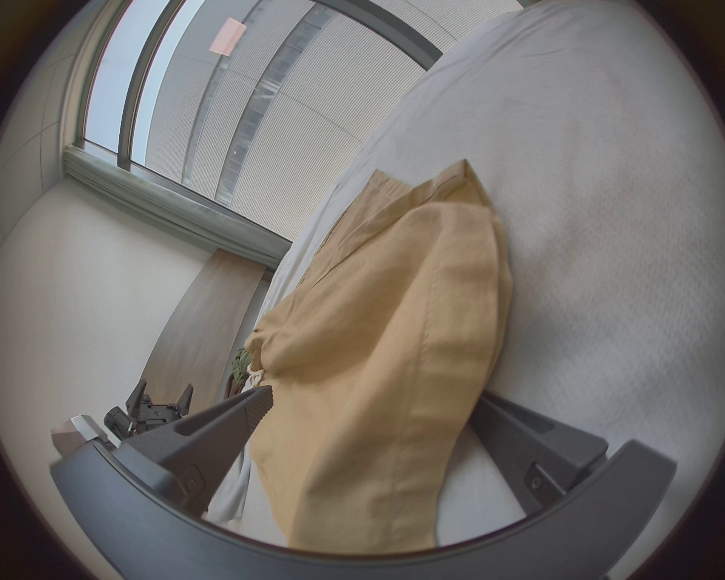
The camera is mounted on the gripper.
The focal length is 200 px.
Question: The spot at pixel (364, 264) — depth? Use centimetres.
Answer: 12.6 cm

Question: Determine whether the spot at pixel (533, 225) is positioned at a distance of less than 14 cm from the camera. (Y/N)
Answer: Y

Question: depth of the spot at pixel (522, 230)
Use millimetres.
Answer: 70 mm

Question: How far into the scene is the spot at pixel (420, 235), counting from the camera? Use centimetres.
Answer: 9.3 cm

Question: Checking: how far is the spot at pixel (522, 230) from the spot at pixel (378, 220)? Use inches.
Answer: 3.6 in

